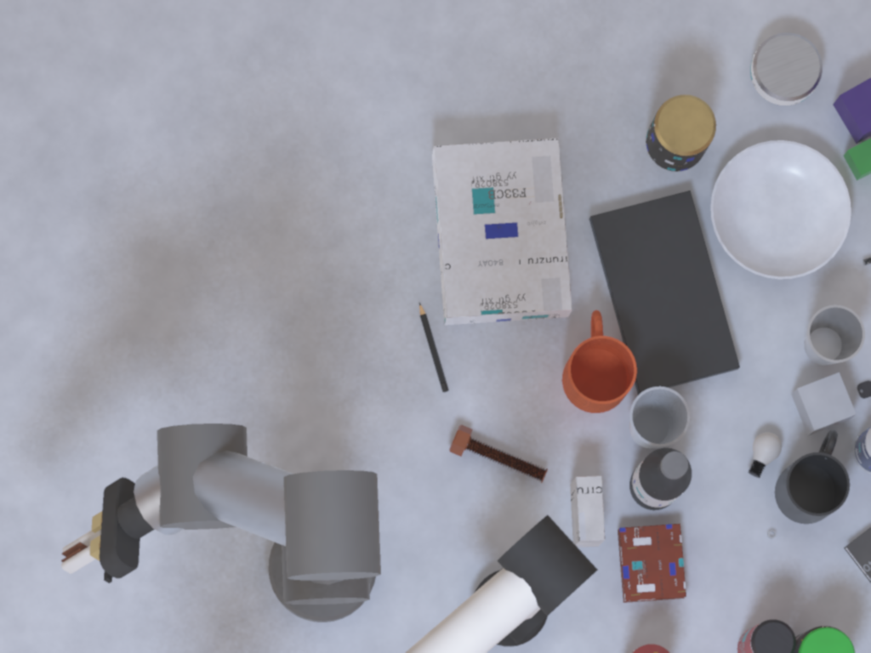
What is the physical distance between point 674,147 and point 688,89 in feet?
0.484

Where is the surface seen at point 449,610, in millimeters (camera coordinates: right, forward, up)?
(17, 4473, -338)

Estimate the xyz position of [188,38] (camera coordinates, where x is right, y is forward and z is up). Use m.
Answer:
(-0.300, 4.560, 0.349)

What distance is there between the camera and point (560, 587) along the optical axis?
12.270 ft

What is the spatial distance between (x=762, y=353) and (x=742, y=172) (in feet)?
0.725

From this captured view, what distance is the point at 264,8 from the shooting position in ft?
14.992

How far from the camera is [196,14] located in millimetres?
4564

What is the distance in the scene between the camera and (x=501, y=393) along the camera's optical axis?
14.810 feet

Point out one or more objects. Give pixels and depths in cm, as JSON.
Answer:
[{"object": "bolt", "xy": [493, 454], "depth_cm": 448.1}, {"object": "box", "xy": [664, 292], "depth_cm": 451.8}]

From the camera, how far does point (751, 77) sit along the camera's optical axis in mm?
4575

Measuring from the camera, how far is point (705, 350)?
4.510m

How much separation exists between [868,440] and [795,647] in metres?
0.259

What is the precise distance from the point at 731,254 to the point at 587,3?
1.175 ft

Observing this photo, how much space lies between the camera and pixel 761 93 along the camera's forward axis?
456.5 centimetres

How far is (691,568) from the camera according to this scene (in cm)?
449.4
